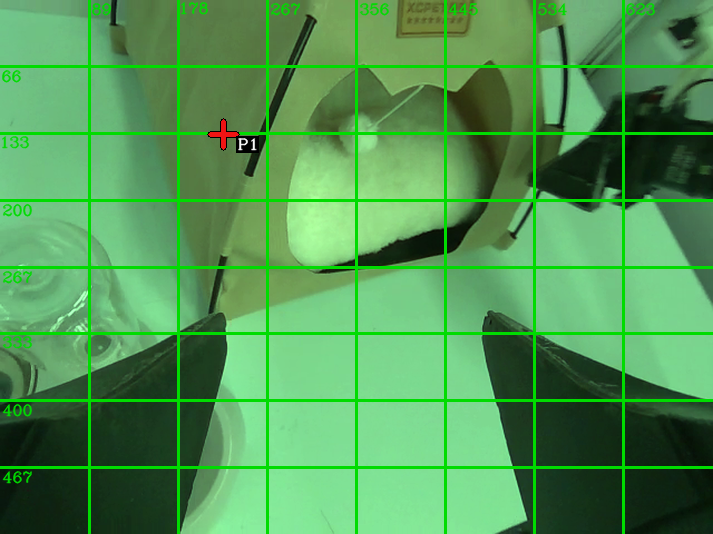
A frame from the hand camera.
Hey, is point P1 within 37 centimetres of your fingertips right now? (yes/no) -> Yes
